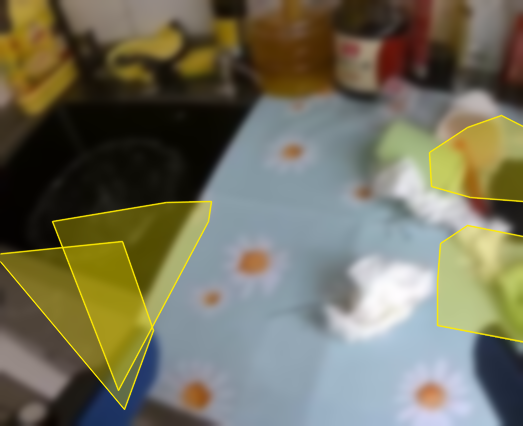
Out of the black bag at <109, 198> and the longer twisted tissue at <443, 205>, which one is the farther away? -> black bag
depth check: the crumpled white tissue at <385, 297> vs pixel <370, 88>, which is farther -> pixel <370, 88>
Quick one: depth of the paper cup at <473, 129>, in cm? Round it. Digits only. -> 37
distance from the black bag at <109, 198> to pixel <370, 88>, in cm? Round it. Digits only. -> 47
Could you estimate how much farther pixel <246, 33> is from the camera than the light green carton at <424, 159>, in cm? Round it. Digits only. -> 18
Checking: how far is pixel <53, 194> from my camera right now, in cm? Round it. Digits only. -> 59
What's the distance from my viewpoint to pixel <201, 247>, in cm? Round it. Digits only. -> 39
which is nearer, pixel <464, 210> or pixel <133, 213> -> pixel <464, 210>
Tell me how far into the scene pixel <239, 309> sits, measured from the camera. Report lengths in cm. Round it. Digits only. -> 34
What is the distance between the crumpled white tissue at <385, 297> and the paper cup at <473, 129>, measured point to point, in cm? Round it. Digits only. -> 22
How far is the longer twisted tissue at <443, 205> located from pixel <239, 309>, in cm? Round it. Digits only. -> 21
